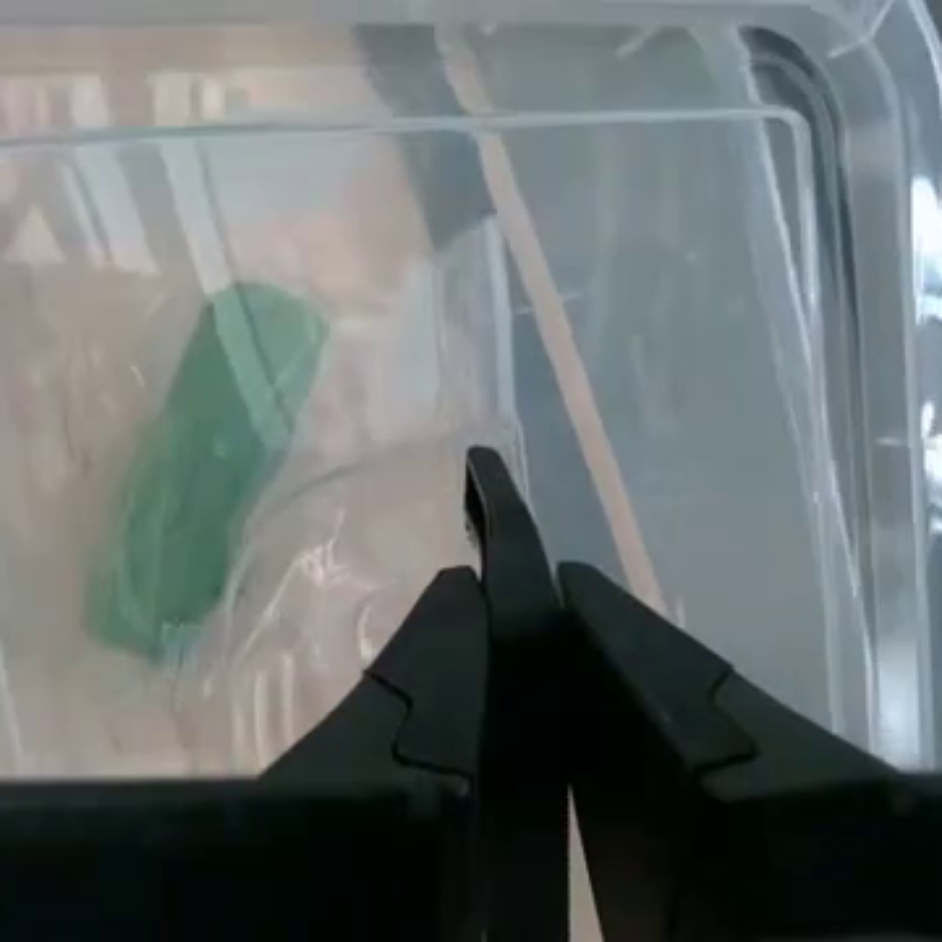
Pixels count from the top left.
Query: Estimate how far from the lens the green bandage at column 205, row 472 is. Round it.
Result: Approximately 29 cm
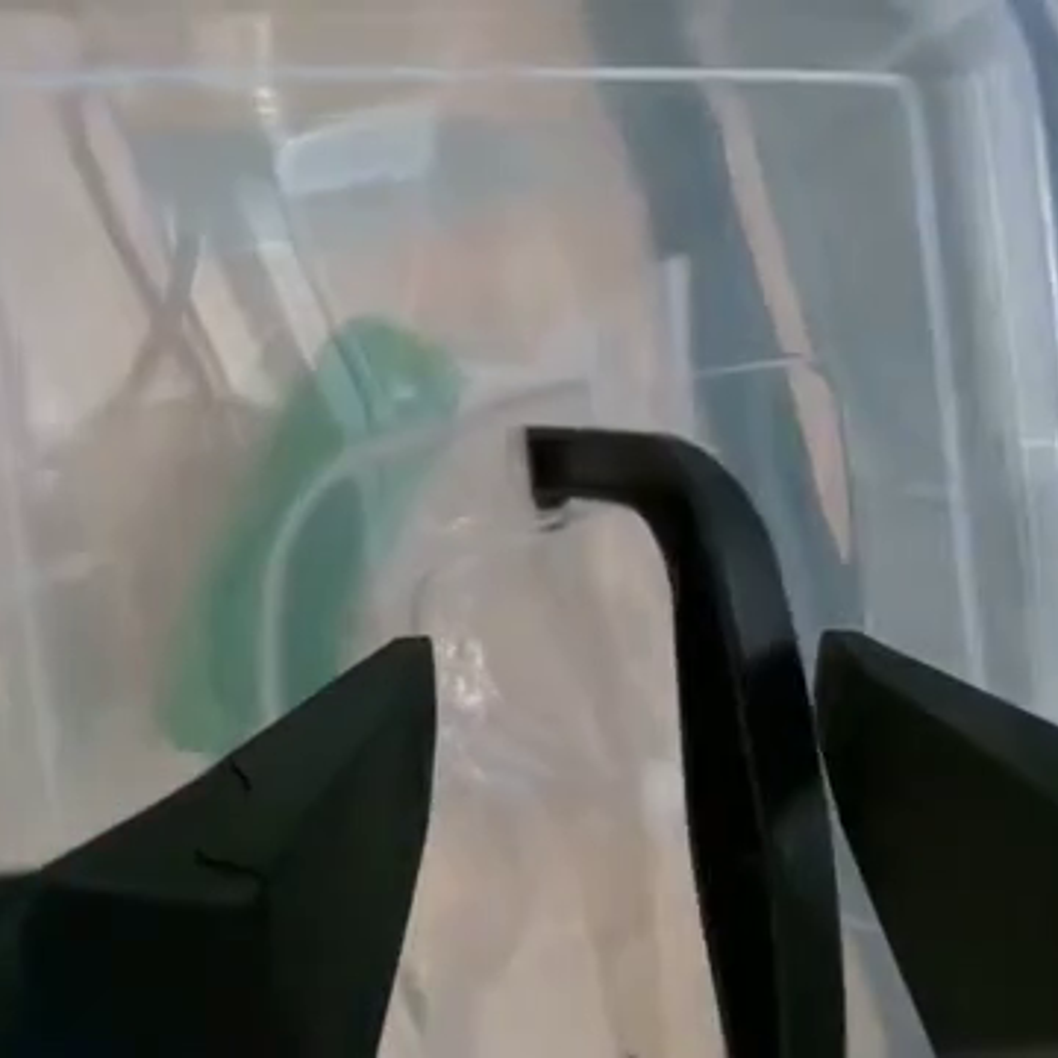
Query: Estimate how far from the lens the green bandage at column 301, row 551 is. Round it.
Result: Approximately 27 cm
